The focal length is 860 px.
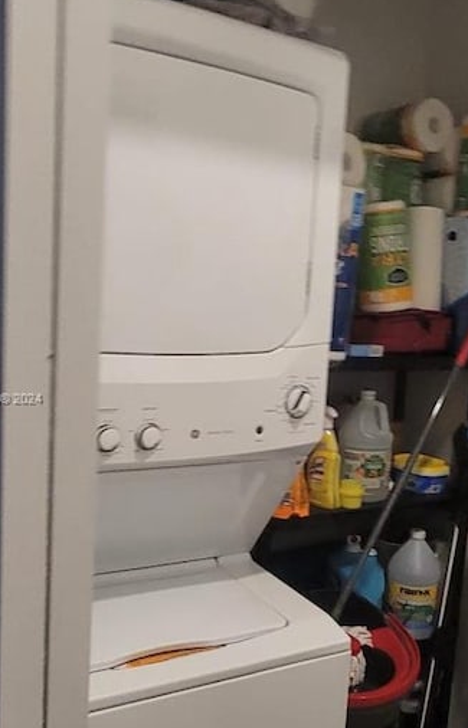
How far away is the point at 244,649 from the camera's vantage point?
1.39 metres

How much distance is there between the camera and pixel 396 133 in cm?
208

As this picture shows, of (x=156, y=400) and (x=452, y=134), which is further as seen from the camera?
(x=452, y=134)

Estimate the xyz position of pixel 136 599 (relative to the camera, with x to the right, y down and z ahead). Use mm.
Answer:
(-172, 419, 1531)

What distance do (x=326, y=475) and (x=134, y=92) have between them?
934 millimetres

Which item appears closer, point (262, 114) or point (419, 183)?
point (262, 114)

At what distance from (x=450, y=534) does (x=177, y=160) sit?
4.02ft

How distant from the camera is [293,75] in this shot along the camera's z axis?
146cm

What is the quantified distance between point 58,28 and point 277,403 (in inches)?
37.2

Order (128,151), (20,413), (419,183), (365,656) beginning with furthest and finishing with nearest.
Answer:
(419,183)
(365,656)
(128,151)
(20,413)

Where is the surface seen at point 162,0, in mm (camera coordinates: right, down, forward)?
(-105, -545, 1329)

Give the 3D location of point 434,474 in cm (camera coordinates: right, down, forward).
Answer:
(49, 27, 207)

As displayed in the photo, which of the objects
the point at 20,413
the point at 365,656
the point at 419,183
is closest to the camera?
the point at 20,413

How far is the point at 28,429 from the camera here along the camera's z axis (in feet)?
2.22

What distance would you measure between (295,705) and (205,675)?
7.8 inches

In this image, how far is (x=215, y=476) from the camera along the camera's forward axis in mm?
1541

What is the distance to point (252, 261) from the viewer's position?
1467 mm

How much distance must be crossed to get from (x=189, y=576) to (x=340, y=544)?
2.20 ft

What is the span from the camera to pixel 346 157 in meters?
1.81

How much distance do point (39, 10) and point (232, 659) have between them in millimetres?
1033

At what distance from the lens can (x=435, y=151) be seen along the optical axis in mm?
2066

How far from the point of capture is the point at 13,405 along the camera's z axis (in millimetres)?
671

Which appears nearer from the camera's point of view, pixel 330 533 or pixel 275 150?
pixel 275 150
